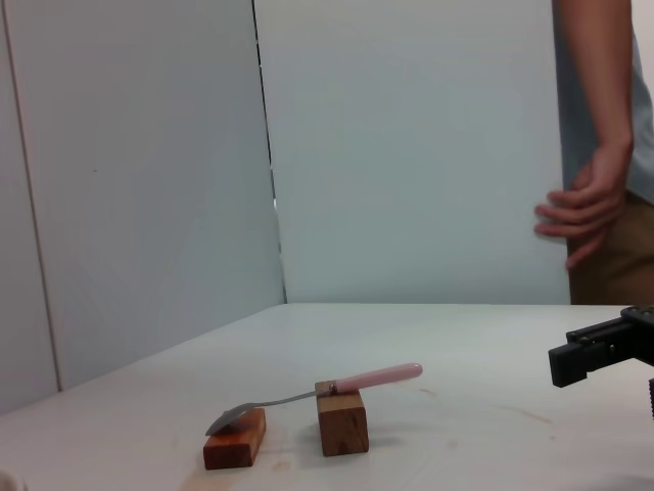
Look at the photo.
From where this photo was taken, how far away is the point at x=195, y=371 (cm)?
Its depth is about 64.2 centimeters.
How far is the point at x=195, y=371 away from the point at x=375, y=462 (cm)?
The distance is about 30.3 centimeters.
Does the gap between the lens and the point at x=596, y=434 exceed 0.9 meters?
no
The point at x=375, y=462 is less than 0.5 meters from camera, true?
yes
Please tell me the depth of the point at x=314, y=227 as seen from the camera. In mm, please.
Looks like 931 millimeters.
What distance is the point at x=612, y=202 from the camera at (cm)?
The point at x=612, y=202 sits about 73.8 centimeters away.
